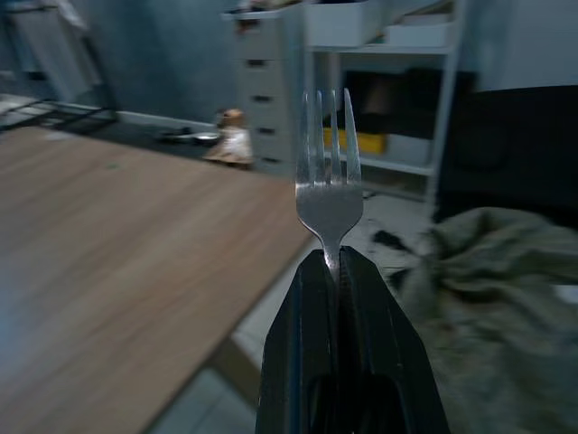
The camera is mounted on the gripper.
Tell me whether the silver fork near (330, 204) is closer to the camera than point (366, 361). Nope
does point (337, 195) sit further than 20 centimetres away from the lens Nope
